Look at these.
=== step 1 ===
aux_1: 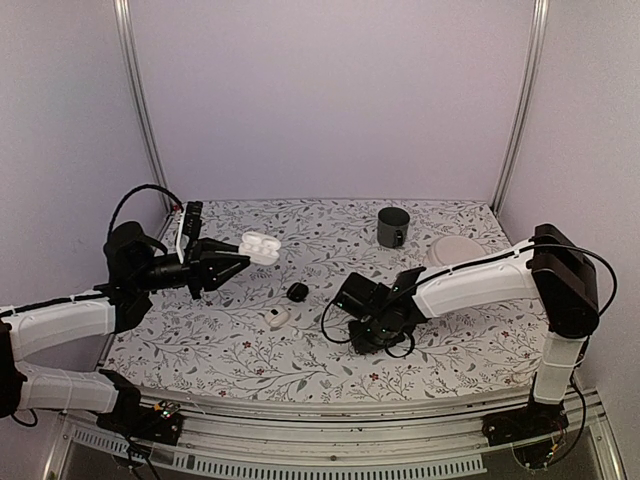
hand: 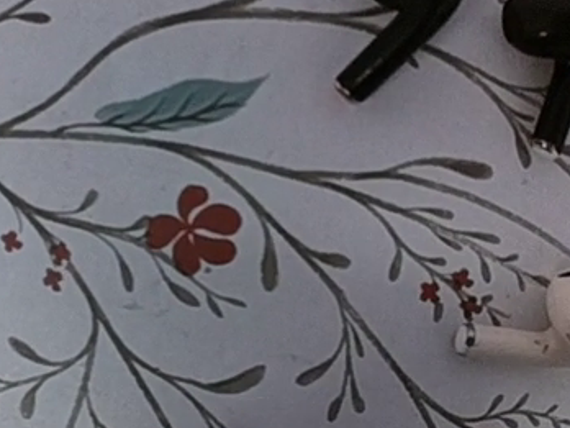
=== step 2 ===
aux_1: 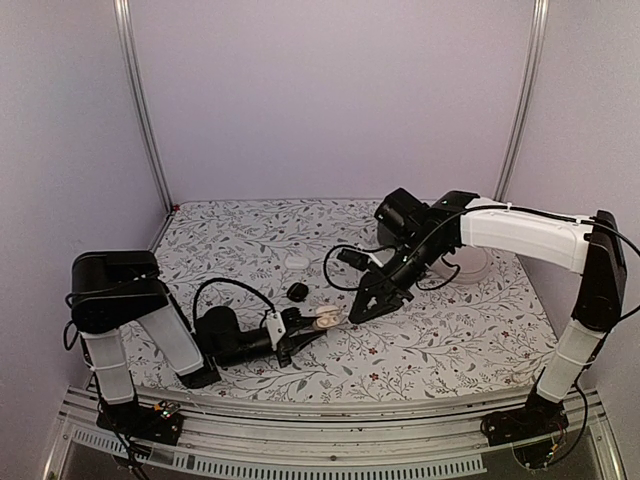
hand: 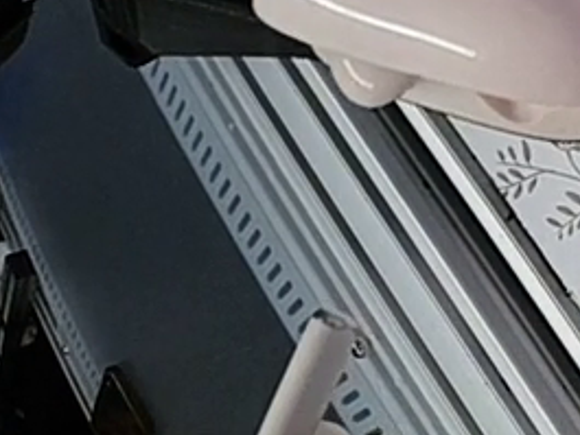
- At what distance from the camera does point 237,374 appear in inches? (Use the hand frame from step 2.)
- 18.5 inches.
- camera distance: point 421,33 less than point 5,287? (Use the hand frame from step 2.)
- Yes.
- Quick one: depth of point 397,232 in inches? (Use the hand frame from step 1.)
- 3.7 inches.
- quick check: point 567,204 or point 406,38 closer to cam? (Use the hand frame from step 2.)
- Point 406,38.
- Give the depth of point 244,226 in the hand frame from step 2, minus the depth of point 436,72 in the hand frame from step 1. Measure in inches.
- 12.4 inches.
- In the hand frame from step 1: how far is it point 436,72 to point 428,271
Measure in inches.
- 1.4 inches.
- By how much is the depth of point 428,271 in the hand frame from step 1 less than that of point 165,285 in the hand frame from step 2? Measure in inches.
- 16.4 inches.
